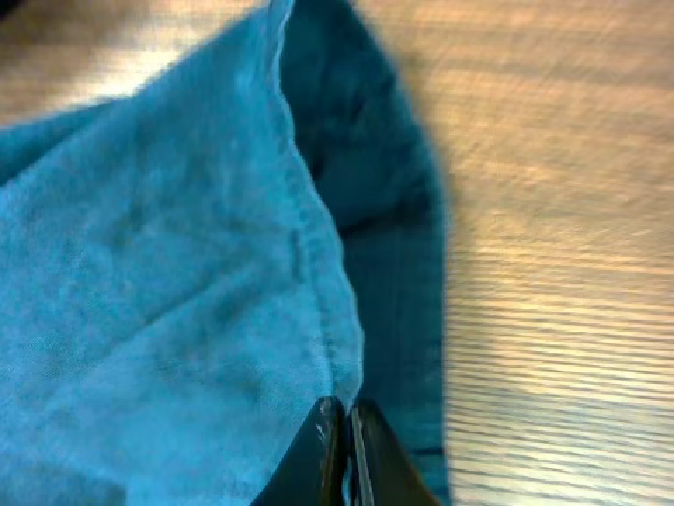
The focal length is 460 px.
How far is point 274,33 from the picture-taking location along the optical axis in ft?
0.449

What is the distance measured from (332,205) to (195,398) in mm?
65

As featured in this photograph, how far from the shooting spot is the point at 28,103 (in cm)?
15.7

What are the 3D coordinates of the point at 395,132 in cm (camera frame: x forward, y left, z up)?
(13.1, -1.7, 3.5)

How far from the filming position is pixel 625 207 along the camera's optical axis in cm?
12.7

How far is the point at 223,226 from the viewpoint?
0.133 metres

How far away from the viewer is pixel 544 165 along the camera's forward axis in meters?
0.132

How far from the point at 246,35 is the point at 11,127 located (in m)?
0.083

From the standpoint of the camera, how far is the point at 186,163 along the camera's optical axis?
137mm

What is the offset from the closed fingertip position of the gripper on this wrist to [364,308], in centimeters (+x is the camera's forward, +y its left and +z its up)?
(3.1, -0.4, 1.9)

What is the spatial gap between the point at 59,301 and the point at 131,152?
1.94 inches

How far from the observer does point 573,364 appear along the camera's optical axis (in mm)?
125

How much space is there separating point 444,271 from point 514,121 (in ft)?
0.164

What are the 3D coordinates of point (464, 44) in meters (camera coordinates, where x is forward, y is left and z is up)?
(0.138, -0.039, 0.064)

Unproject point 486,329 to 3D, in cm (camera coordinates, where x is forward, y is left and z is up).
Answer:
(12.9, -4.3, -2.2)

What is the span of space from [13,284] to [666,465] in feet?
0.642

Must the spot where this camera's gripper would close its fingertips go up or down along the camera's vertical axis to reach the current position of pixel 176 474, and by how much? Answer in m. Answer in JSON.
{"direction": "down", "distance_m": 0.026}

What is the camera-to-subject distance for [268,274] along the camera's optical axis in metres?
0.129

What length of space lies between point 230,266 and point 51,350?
0.197 feet

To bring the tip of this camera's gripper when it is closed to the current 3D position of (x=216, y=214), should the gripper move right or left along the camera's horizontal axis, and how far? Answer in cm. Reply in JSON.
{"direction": "left", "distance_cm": 3.8}

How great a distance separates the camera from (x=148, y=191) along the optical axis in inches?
5.41

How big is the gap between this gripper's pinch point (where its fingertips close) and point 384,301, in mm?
39
